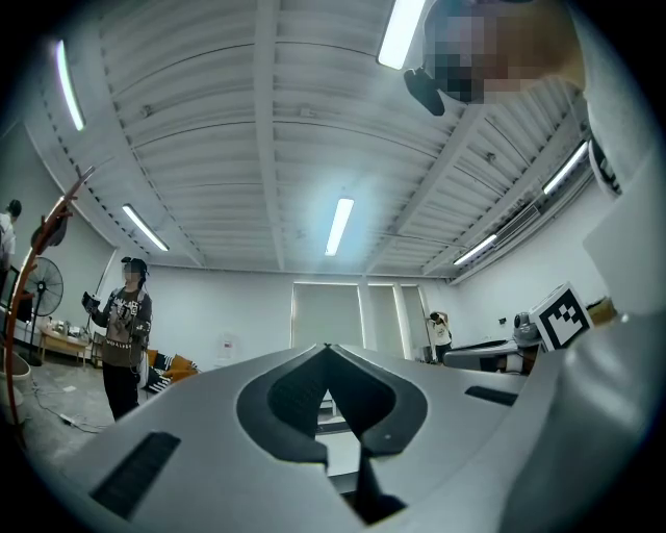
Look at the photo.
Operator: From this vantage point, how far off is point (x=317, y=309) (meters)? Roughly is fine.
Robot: ~3.3 meters
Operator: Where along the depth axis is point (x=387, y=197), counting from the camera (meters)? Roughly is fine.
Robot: ~2.0 meters
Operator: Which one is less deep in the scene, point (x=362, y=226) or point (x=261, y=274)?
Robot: point (x=362, y=226)
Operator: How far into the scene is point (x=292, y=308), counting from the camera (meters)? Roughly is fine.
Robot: ~3.2 meters
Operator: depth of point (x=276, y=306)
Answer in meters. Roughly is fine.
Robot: ~3.1 meters
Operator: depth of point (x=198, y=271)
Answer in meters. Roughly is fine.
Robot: ~3.0 meters
